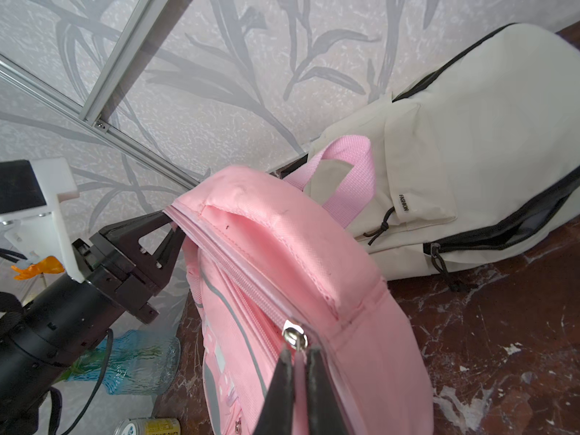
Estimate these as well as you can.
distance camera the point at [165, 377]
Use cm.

59.9 cm, roughly.

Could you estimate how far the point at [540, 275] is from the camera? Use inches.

Depth: 9.8 in.

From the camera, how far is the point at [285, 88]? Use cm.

The camera is 52.3 cm from the point at [285, 88].

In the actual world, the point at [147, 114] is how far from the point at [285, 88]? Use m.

About 0.366 m apart.

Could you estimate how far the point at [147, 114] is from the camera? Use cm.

63.2 cm or so.

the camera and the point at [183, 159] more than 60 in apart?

Nope.

